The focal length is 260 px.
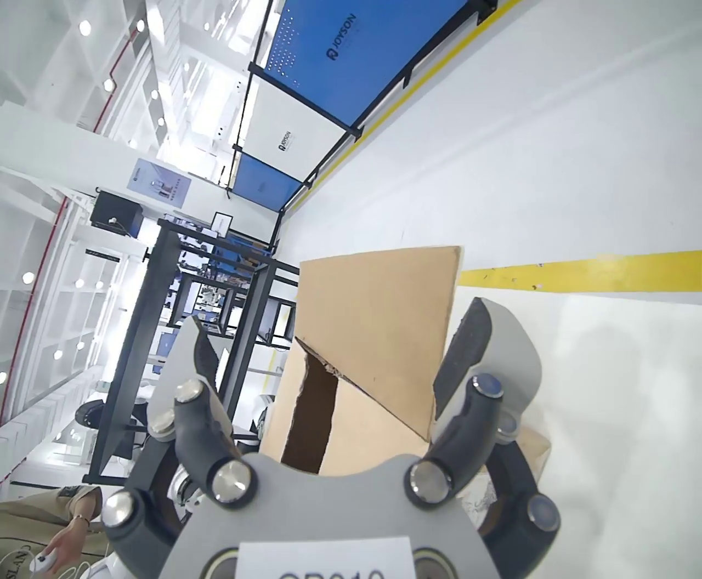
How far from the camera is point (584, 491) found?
0.198 meters

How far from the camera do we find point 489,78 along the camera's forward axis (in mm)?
1366

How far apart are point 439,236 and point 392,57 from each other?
5.430 feet

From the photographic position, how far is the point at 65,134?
2.638 metres

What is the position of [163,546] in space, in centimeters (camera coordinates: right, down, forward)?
(-3.9, 5.6, 5.3)

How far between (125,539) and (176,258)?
110.1 cm

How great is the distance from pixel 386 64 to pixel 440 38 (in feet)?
1.417

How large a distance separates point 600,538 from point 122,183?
4129 mm

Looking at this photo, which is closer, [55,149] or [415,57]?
[415,57]

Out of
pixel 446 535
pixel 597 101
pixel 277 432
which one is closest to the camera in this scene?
pixel 446 535

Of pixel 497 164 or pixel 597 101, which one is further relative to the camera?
pixel 497 164

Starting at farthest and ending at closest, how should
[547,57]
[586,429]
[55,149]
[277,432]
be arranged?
[55,149], [547,57], [277,432], [586,429]

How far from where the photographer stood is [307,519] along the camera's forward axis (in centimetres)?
5.2

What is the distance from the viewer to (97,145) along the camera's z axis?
109.52 inches

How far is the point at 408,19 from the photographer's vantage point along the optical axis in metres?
1.673

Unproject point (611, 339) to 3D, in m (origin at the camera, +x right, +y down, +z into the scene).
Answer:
(0.230, 0.046, 0.215)

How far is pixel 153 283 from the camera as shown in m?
0.774

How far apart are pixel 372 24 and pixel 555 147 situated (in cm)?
164.3

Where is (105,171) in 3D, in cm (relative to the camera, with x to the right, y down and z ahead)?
(-268.6, -129.3, 285.9)

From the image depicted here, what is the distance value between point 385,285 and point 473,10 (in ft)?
7.729

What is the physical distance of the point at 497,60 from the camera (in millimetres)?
1349

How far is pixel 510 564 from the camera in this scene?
5.2cm

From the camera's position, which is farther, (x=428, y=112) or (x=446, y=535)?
(x=428, y=112)
